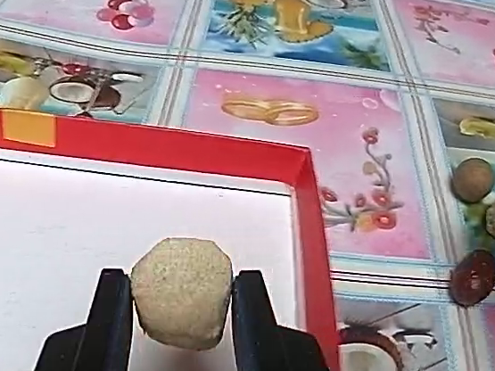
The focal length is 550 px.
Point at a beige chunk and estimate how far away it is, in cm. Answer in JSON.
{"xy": [182, 293], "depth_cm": 11.6}
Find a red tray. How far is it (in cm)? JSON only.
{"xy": [45, 133], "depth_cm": 24.1}
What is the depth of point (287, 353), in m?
0.09
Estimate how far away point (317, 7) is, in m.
0.40
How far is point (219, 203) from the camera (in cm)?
24.1
